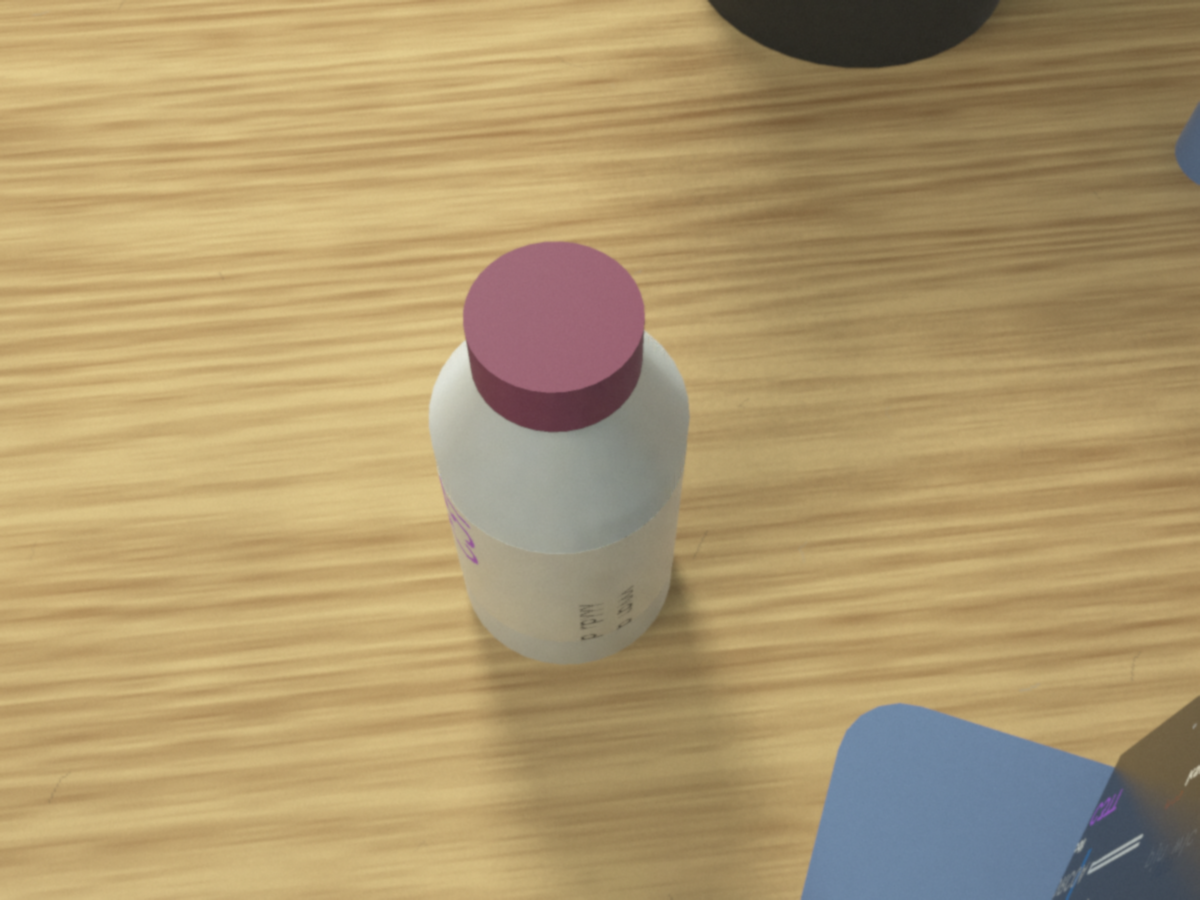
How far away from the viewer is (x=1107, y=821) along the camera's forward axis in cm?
25.8

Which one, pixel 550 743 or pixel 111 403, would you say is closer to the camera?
pixel 550 743

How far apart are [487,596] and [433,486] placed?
0.050 metres

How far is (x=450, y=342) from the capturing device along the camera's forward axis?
0.333 metres

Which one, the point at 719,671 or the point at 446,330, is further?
the point at 446,330

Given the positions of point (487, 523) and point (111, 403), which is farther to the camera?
point (111, 403)

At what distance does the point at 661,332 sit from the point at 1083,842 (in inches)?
6.11

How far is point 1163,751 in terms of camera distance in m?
0.246

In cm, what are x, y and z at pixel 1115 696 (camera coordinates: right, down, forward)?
(11.5, 5.5, 28.8)

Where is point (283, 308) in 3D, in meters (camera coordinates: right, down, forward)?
(-0.083, -0.037, 0.338)

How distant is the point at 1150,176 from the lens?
1.180 ft

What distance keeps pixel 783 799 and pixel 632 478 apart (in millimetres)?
92

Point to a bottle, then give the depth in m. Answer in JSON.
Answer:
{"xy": [561, 453], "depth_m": 0.220}

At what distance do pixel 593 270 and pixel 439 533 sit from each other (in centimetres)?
11.0

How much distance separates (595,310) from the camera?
213mm

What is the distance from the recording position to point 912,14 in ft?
1.171

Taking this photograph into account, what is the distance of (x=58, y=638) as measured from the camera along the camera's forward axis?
0.968 ft

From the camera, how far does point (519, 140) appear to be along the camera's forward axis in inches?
14.40
